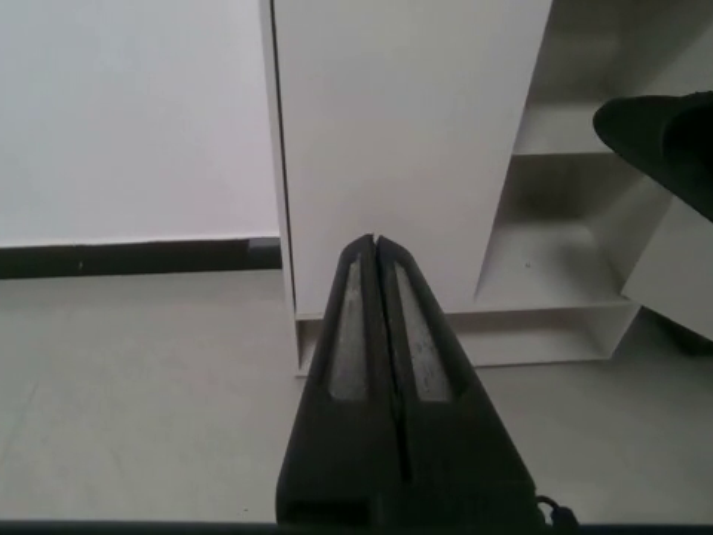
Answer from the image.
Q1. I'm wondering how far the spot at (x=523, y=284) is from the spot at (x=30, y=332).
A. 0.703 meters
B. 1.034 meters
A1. A

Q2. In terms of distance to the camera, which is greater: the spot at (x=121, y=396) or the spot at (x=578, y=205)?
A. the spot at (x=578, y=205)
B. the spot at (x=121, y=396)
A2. A

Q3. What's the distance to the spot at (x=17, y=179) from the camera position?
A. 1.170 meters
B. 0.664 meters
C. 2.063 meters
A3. B

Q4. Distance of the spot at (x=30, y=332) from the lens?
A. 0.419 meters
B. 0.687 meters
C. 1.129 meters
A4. B

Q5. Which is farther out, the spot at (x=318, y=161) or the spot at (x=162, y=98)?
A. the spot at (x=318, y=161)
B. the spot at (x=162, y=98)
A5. B

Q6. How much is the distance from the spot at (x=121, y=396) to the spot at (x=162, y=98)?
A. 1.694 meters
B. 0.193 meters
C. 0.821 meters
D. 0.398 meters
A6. D

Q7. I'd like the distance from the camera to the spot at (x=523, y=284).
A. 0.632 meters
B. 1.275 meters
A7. A

